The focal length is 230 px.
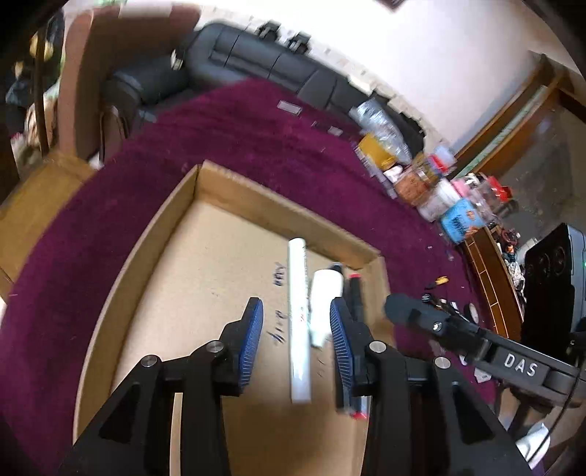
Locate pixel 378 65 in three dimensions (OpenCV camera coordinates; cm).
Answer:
(56.1, -120.9, 104.8)

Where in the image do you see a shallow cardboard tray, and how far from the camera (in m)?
(154, 234), 0.120 m

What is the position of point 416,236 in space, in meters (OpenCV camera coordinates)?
(0.243, -0.023, 0.400)

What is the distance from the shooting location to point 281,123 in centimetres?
35.9

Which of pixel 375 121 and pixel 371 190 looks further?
pixel 375 121

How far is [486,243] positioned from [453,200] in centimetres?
79.2

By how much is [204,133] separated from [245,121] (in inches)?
3.64

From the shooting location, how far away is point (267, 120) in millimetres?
338

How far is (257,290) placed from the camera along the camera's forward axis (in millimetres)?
168

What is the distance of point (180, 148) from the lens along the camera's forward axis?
0.660ft

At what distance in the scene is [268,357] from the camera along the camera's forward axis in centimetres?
14.3

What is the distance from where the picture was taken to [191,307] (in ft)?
0.442

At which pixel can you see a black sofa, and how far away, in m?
(256,55), 0.902 m

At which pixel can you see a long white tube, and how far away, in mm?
(299, 322), 165 mm

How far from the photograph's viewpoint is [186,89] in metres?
0.907

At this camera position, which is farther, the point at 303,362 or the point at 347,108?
the point at 347,108

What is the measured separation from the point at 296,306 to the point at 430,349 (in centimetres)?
21.7

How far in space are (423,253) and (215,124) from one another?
41.0 centimetres

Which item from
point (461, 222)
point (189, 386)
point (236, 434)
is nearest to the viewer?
point (189, 386)

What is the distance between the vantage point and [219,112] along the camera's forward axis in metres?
0.279

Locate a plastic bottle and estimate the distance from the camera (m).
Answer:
(421, 172), 0.419 m

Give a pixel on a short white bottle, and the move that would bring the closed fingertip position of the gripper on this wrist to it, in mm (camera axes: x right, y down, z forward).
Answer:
[324, 297], offset (25, 5, 45)
